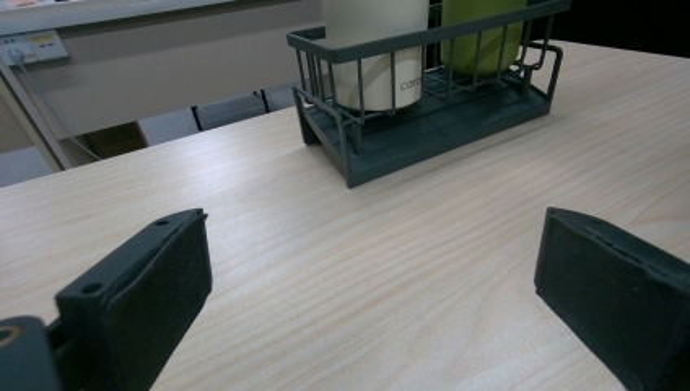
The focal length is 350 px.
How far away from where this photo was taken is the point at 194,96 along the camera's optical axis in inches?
56.11

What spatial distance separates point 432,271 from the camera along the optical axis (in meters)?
0.203

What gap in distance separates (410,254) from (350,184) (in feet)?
0.280

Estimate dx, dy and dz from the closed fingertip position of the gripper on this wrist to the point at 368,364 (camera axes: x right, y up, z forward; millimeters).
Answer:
(1, -69, 47)

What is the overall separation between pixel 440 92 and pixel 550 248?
28.5 centimetres

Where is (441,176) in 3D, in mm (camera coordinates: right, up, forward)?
(77, 15, 282)

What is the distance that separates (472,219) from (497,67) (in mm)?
171

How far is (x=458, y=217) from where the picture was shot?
0.785ft

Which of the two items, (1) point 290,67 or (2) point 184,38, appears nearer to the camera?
(2) point 184,38

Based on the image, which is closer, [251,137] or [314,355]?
[314,355]

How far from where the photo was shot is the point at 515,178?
271mm

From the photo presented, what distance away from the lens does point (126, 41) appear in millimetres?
1226

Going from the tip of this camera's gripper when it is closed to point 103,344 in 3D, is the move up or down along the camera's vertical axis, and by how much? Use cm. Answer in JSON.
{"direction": "down", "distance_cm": 1.7}

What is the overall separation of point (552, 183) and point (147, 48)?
142.5 cm

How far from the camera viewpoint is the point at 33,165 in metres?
1.923

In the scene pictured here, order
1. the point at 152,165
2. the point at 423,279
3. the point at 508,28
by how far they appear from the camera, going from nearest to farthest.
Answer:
the point at 423,279, the point at 508,28, the point at 152,165

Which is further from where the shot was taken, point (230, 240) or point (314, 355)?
point (230, 240)

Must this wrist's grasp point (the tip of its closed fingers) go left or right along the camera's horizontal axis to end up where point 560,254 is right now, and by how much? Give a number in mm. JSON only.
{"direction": "right", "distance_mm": 42}

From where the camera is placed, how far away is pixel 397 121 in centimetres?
31.6

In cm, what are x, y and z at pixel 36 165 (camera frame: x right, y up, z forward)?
(-169.1, 16.7, 192.1)

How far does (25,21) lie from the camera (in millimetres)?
1086

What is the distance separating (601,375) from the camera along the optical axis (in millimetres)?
147

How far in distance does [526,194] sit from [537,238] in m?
0.046

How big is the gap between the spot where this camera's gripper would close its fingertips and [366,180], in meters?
0.172

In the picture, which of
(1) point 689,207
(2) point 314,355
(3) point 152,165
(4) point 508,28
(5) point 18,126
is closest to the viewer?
(2) point 314,355

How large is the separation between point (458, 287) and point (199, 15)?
4.689 ft

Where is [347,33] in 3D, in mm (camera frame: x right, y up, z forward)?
(2, 115, 249)
